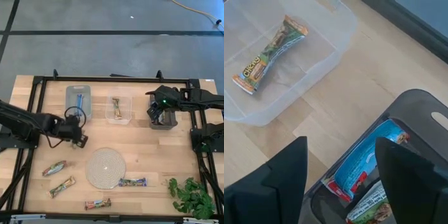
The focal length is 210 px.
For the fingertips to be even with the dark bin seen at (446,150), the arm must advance 140 mm.
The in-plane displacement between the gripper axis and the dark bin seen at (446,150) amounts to 157 mm to the right and 83 mm down.
